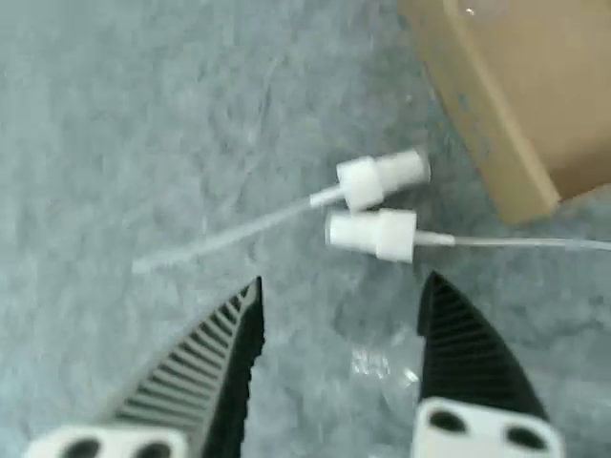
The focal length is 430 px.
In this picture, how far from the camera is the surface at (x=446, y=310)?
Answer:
About 11.1 cm.
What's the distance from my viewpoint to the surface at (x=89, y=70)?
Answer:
About 23.3 cm.
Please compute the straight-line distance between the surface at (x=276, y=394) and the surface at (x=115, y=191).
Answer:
About 13.3 cm.
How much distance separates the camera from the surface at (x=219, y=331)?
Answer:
About 10.6 cm.
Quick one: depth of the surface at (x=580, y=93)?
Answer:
About 20.7 cm.
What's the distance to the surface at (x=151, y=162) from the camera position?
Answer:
About 22.4 cm.
